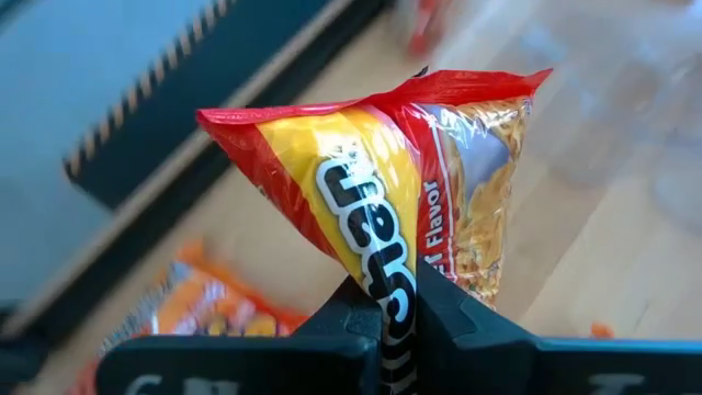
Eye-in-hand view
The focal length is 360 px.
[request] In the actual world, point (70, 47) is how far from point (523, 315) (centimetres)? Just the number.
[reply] 42.4
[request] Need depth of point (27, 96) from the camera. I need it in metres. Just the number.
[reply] 0.282
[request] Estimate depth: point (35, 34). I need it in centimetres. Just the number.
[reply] 29.2
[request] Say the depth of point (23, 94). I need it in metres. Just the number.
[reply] 0.282
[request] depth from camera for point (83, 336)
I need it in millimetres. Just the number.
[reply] 241
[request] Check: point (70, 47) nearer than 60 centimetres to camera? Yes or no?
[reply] yes
